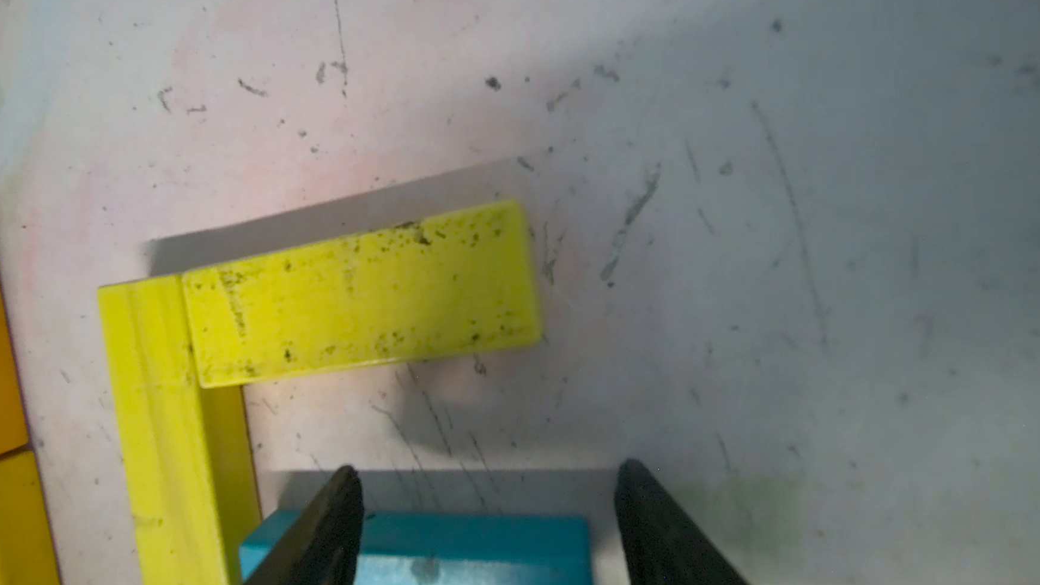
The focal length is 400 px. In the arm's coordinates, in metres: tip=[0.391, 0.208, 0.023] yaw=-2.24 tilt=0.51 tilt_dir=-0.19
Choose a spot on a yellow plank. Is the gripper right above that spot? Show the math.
Yellow plank: at (3, 490)
Going straight down, the gripper lands at: (491, 455)
Gap right in the picture ≈ -0.162 m
Gap up in the picture ≈ -0.024 m
Picture right, in the arm's axes = (cos(yaw), sin(yaw)) = (cos(-2.24), sin(-2.24)) = (-0.620, -0.784)
Picture up, in the arm's axes = (-sin(yaw), cos(yaw)) = (0.784, -0.620)
Move = gap right × picture right + gap up × picture up = -0.162 × (-0.620, -0.784) + (-0.024) × (0.784, -0.620) = (0.082, 0.142) m
Target = tip + move = (0.391, 0.208) + (0.082, 0.142) = (0.473, 0.350) m
Distance to move = √(0.082² + 0.142²) = 0.164 m
Lined up (within 0.02 m)? 0.164 ≥ 0.02, so no
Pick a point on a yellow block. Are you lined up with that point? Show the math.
Yellow block: at (419, 290)
Going straight down, the gripper lands at: (491, 455)
Gap right in the picture ≈ -0.014 m
Gap up in the picture ≈ 0.043 m
Picture right, in the arm's axes = (cos(yaw), sin(yaw)) = (cos(-2.24), sin(-2.24)) = (-0.620, -0.784)
Picture up, in the arm's axes = (-sin(yaw), cos(yaw)) = (0.784, -0.620)
Move = gap right × picture right + gap up × picture up = -0.014 × (-0.620, -0.784) + 0.043 × (0.784, -0.620) = (0.042, -0.016) m
Target = tip + move = (0.391, 0.208) + (0.042, -0.016) = (0.433, 0.192) m
Distance to move = √(0.042² + (-0.016)²) = 0.045 m
Lined up (within 0.02 m)? 0.045 ≥ 0.02, so no
